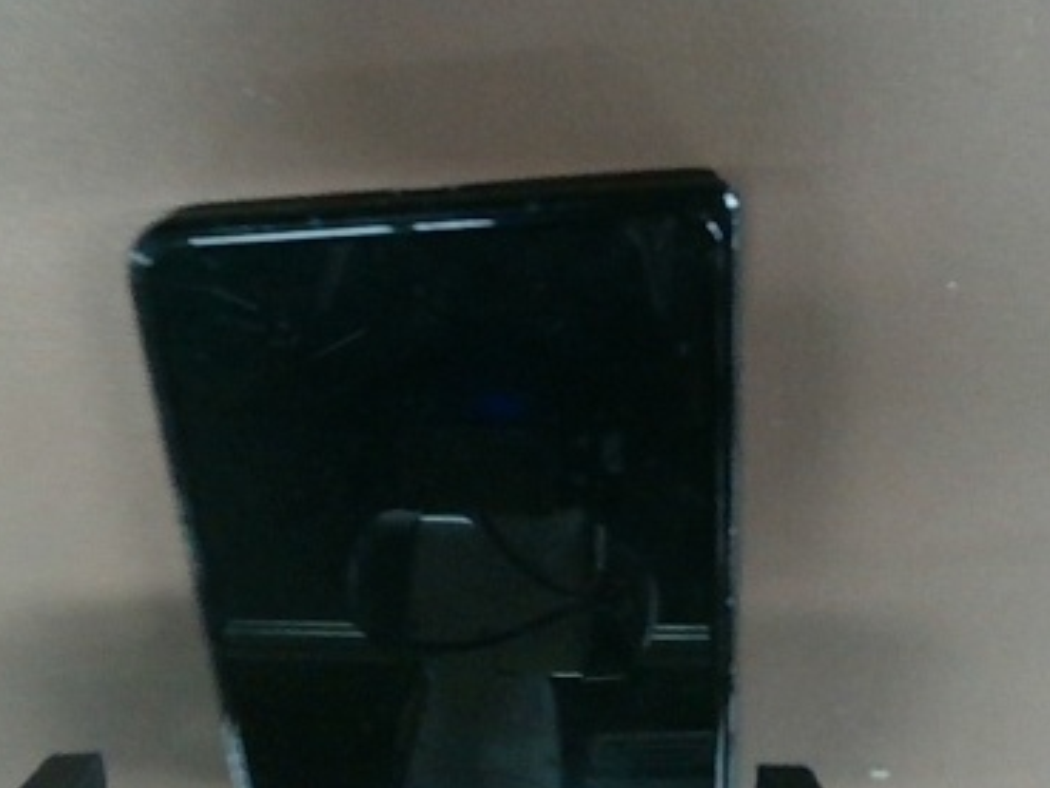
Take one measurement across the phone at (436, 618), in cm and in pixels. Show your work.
Real span ≈ 6.7 cm
Edges: (203, 621), (733, 616)
Span in pixels = √((733 - 203)² + (621 - 616)²) = 530 px
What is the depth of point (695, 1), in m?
0.12
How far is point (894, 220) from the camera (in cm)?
13.2
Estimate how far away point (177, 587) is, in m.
0.15
